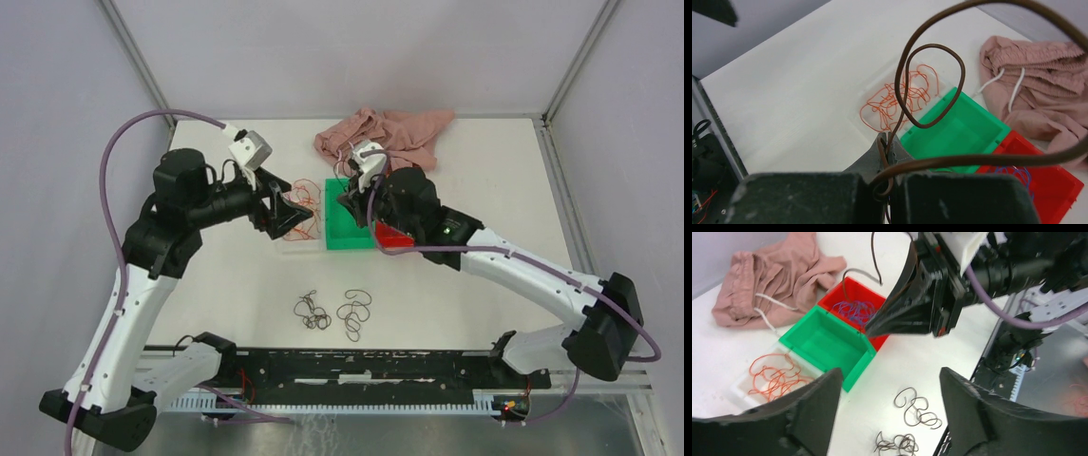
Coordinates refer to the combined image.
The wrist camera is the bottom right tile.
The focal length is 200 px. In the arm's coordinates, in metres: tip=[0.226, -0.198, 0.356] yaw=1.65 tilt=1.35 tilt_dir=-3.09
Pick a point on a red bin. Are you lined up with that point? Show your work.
Red bin: at (855, 284)
Spot straight below the gripper: (869, 420)
Gap right in the picture ~ -0.056 m
Gap up in the picture ~ 0.327 m
Picture right, in the arm's axes = (cos(yaw), sin(yaw)) = (cos(1.65), sin(1.65)) = (-0.079, 0.997)
Picture up, in the arm's axes = (-sin(yaw), cos(yaw)) = (-0.997, -0.079)
Move = gap right * picture right + gap up * picture up = -0.056 * (-0.079, 0.997) + 0.327 * (-0.997, -0.079) = (-0.322, -0.082) m
Target = tip + move = (0.226, -0.198) + (-0.322, -0.082) = (-0.096, -0.280) m
Distance to move = sqrt((-0.322)**2 + (-0.082)**2) = 0.332 m
Lined up (within 0.02 m)? 0.332 >= 0.02, so no
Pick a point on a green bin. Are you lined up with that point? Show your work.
Green bin: at (827, 341)
Spot straight below the gripper: (869, 420)
Gap right in the picture ~ -0.117 m
Gap up in the picture ~ 0.190 m
Picture right, in the arm's axes = (cos(yaw), sin(yaw)) = (cos(1.65), sin(1.65)) = (-0.079, 0.997)
Picture up, in the arm's axes = (-sin(yaw), cos(yaw)) = (-0.997, -0.079)
Move = gap right * picture right + gap up * picture up = -0.117 * (-0.079, 0.997) + 0.190 * (-0.997, -0.079) = (-0.180, -0.132) m
Target = tip + move = (0.226, -0.198) + (-0.180, -0.132) = (0.046, -0.330) m
Distance to move = sqrt((-0.180)**2 + (-0.132)**2) = 0.223 m
Lined up (within 0.02 m)? 0.223 >= 0.02, so no
